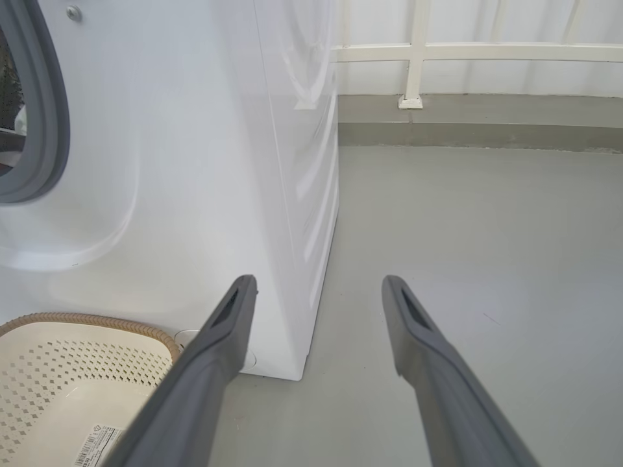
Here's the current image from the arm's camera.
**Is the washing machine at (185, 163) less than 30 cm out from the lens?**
Yes.

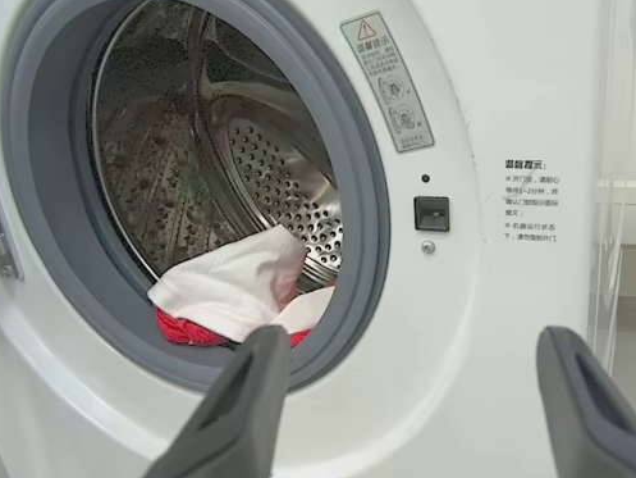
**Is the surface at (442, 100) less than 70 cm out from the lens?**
Yes.

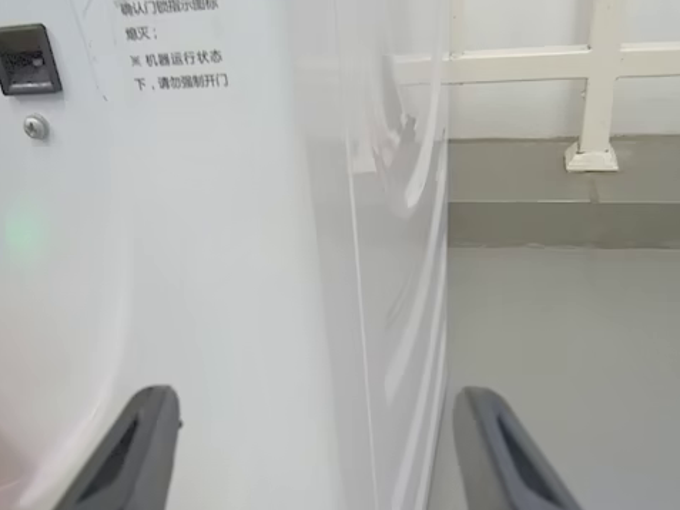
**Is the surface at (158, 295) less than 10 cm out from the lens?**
No.

